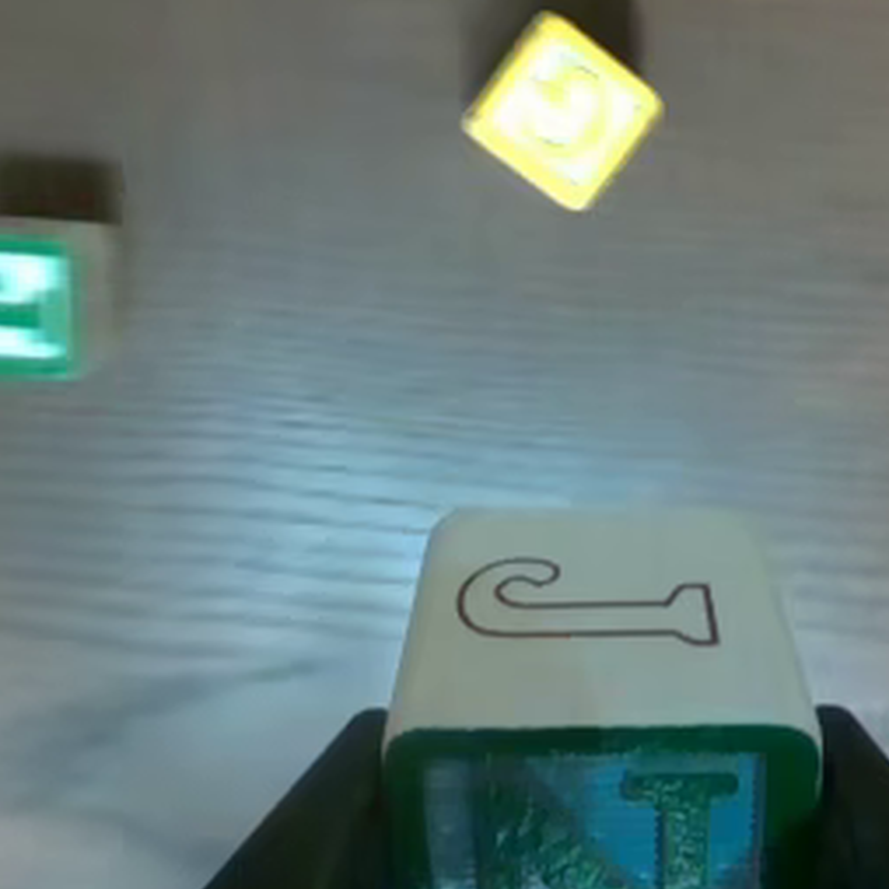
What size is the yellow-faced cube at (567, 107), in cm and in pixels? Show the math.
Real size ≈ 3.1 cm
Opposite edges: (518, 173), (608, 52)
Size in the image = √((608 − 518)² + (173 − 52)²) = 151 px
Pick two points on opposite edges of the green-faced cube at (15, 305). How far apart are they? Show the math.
Real size ≈ 3.3 cm
Opposite edges: (15, 225), (15, 379)
Size in the image = 379 − 225 = 154 px
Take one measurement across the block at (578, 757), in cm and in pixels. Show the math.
Real size ≈ 2.9 cm
Opposite edges: (386, 757), (817, 757)
Size in the image = 817 − 386 = 431 px
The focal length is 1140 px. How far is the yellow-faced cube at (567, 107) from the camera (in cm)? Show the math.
Distance from the camera = focal length × real size ÷ size in the image = 1140 × 3.1 ÷ 151 = 23.4 cm
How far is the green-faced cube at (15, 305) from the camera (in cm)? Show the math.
Distance from the camera = focal length × real size ÷ size in the image = 1140 × 3.3 ÷ 154 = 24.4 cm
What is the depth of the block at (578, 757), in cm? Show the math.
Distance from the camera = focal length × real size ÷ size in the image = 1140 × 2.9 ÷ 431 = 7.7 cm
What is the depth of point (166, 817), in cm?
30.3
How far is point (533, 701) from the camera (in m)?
0.077
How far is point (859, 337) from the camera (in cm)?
28.5
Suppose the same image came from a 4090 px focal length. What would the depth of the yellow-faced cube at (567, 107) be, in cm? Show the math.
Distance from the camera = focal length × real size ÷ size in the image = 4090 × 3.1 ÷ 151 = 84.0 cm
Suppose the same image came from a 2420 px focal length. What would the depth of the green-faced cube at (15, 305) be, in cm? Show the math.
Distance from the camera = focal length × real size ÷ size in the image = 2420 × 3.3 ÷ 154 = 51.9 cm
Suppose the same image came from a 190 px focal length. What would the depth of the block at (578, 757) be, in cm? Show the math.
Distance from the camera = focal length × real size ÷ size in the image = 190 × 2.9 ÷ 431 = 1.3 cm
